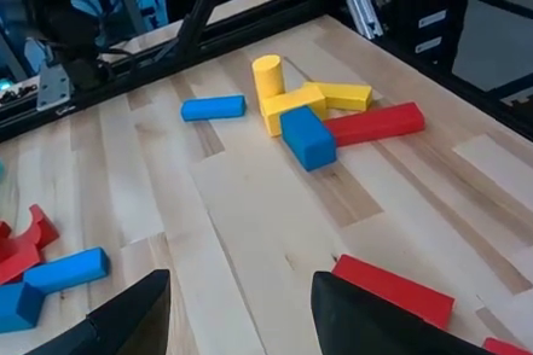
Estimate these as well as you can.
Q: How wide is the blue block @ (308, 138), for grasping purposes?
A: 35 mm
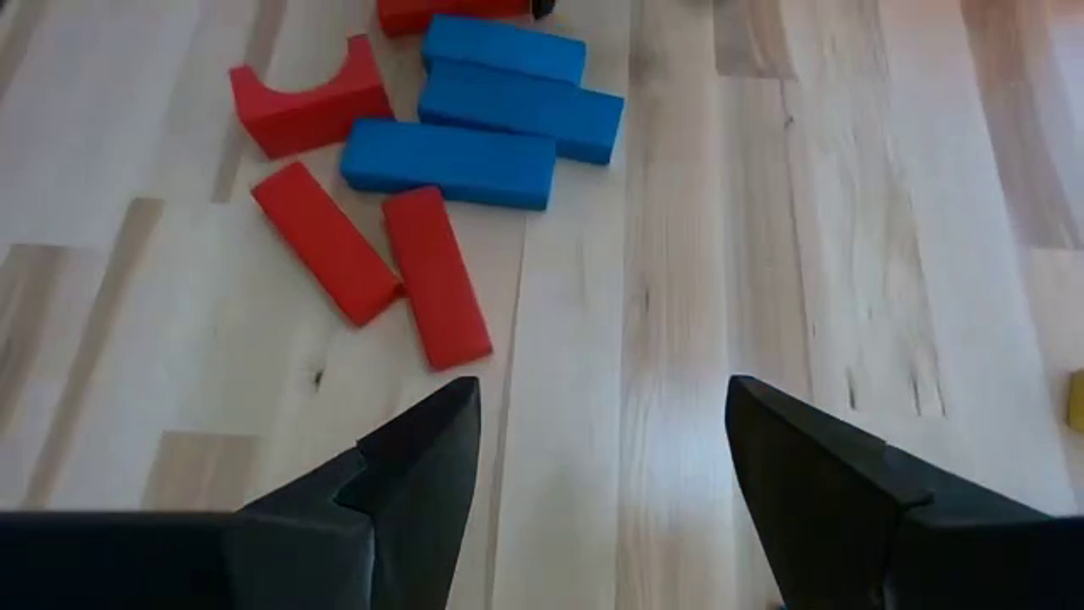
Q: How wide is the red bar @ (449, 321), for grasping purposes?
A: 25 mm
